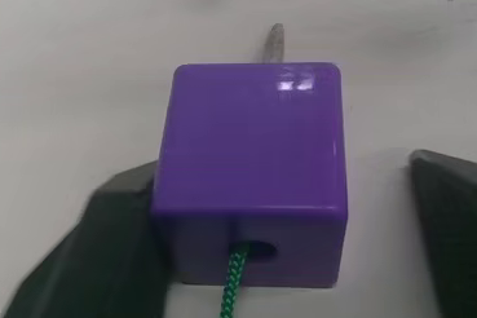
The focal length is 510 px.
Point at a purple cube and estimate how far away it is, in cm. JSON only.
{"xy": [254, 167], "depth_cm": 7.6}
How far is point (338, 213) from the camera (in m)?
0.071
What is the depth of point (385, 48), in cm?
11.7
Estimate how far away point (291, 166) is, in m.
0.076
